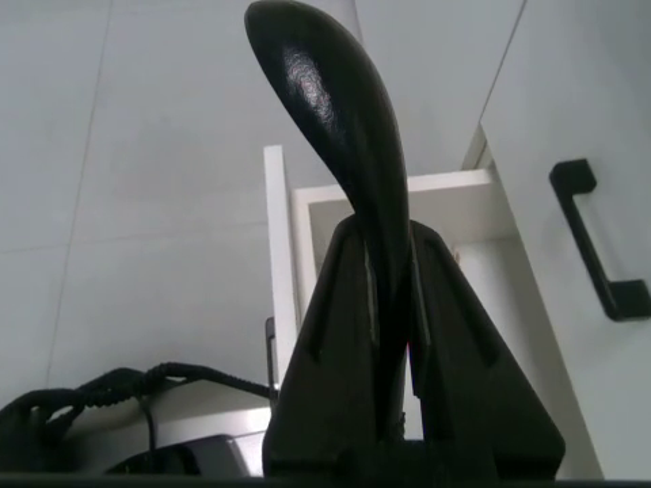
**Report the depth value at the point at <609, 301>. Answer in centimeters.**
22.8 cm

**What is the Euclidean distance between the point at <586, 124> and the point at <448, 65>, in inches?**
10.6 in

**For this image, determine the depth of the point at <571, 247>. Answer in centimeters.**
28.9 cm

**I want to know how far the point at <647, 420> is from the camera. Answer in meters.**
0.235 m

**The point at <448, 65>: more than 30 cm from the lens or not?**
yes

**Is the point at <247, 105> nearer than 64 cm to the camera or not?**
no

